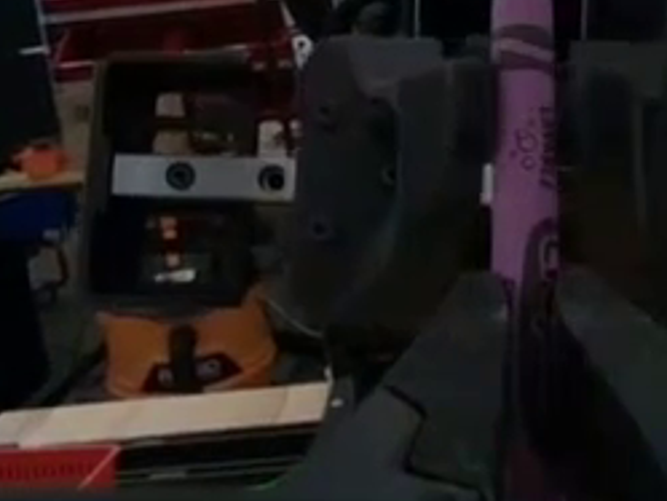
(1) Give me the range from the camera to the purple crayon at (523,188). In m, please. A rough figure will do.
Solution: 0.1
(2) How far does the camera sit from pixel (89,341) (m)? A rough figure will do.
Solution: 3.2
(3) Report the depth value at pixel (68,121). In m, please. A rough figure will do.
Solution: 2.7
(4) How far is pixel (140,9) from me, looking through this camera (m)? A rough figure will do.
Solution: 3.7
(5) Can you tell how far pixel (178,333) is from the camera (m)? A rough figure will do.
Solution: 2.5
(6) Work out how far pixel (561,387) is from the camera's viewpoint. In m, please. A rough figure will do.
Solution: 0.1
